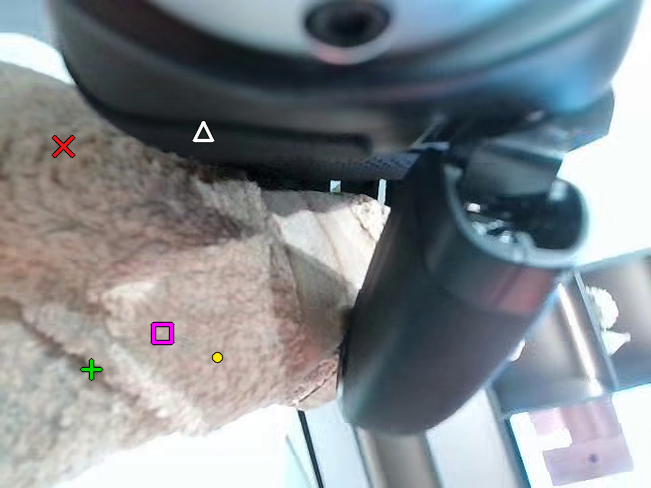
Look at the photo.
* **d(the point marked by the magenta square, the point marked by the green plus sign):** 0.6 inches
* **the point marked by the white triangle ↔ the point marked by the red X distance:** 1.1 inches
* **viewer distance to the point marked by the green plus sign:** 2.7 inches
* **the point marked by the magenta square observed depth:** 2.9 inches
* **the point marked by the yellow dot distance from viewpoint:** 3.2 inches
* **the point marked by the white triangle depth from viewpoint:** 2.5 inches
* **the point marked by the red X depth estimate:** 2.4 inches
